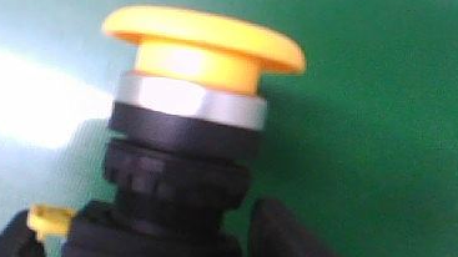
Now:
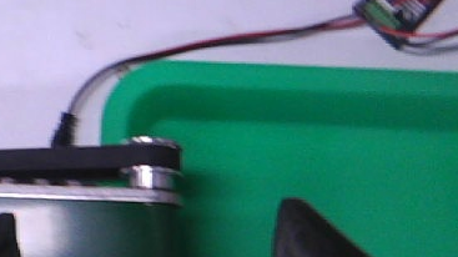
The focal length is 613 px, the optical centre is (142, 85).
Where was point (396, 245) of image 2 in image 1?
out of view
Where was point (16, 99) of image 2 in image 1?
out of view
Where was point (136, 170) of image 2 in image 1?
out of view
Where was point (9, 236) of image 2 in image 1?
on the gripper
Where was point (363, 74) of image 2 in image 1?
out of view
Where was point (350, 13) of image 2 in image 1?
out of view
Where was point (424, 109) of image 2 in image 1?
out of view
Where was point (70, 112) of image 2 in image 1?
out of view
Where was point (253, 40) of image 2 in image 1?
out of view
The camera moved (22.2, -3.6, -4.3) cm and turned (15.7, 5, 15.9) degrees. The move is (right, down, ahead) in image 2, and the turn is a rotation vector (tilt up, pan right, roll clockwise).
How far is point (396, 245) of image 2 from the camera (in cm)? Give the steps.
Same point in image 1: out of view, so can't triangulate
Depth by eye ≈ 31.1 cm
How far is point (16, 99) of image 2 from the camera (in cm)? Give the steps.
Same point in image 1: out of view, so can't triangulate
Depth by eye ≈ 33.3 cm
